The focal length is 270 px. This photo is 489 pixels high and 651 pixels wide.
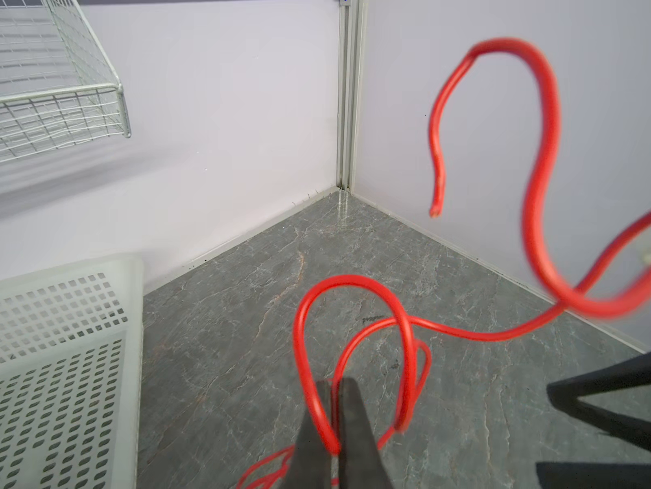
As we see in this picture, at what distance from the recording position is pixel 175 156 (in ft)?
1.436

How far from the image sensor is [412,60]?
495 mm

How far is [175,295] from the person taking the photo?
451 mm

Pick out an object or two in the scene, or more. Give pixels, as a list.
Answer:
- red cable [547, 126]

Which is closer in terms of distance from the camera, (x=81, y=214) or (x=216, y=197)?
(x=81, y=214)

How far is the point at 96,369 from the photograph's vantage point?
0.357 meters

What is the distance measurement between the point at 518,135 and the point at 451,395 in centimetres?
37.8

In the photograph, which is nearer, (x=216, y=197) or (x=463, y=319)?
(x=463, y=319)

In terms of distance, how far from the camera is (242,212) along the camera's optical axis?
56.9 cm

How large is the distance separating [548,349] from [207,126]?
1.970ft

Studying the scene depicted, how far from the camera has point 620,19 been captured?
1.021 feet

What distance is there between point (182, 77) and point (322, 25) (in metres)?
0.283

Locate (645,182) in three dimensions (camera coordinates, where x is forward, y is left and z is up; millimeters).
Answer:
(350, -419, 76)

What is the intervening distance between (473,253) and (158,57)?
0.621 meters

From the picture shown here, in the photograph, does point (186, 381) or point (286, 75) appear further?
point (286, 75)

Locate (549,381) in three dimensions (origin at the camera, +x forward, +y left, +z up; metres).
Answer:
(0.347, -0.285, -0.163)

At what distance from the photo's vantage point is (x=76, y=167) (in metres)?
0.360

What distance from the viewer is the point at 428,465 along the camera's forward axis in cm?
28.6
